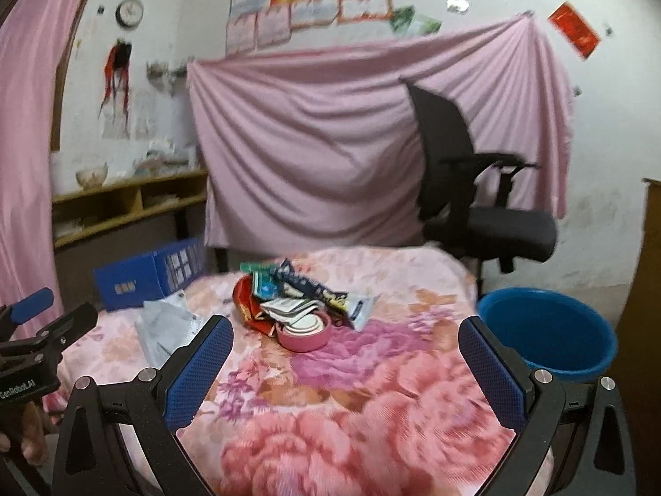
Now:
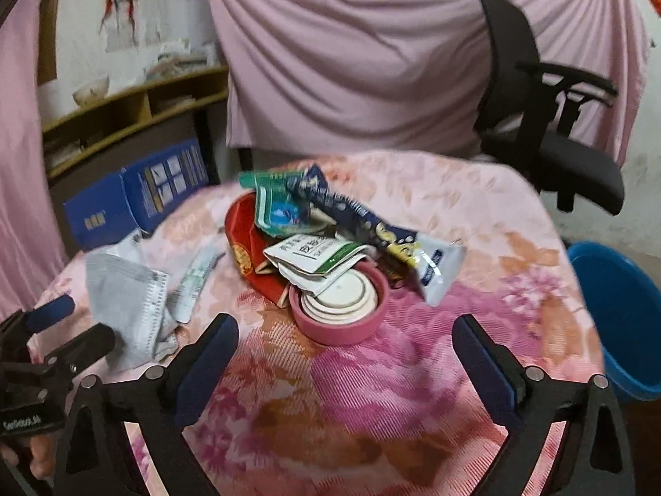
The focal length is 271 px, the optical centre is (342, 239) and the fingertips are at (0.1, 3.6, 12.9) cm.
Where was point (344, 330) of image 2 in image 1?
[306, 338]
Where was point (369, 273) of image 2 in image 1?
[320, 314]
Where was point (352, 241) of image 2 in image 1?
[310, 300]
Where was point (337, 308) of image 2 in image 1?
[302, 329]
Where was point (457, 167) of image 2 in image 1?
[387, 253]
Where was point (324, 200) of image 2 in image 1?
[293, 279]
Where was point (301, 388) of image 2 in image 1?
[284, 371]
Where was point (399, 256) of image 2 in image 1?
[337, 306]
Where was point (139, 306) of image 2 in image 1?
[184, 335]
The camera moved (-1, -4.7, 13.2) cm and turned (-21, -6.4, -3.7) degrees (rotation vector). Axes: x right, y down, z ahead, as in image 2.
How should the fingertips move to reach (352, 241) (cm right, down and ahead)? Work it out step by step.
Same point in image 1: (310, 300)
Lens distortion: too large to triangulate
Estimated depth ≈ 18.5 cm
Right of the camera = (x − centre x) × depth / focal length = (352 − 342) × 18.5 / 271 = 0.7 cm
Down from the camera = (y − centre y) × depth / focal length = (241 − 239) × 18.5 / 271 = 0.1 cm
From the fingertips = (right, down, depth) − fingertips = (0.7, 0.1, 18.5) − (0.1, 3.6, 12.9) = (0.6, -3.5, 5.6) cm
Would the fingertips close on that exact spot? no
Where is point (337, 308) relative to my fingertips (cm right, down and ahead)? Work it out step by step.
Same point in image 1: (302, 329)
Lens distortion: too large to triangulate
Estimated depth ≈ 14.3 cm
Right of the camera = (x − centre x) × depth / focal length = (337 − 342) × 14.3 / 271 = -0.3 cm
Down from the camera = (y − centre y) × depth / focal length = (308 − 239) × 14.3 / 271 = 3.6 cm
From the fingertips = (right, down, depth) − fingertips = (-0.3, 3.6, 14.3) − (0.1, 3.6, 12.9) = (-0.4, 0.0, 1.4) cm
Would the fingertips close on that exact spot? maybe
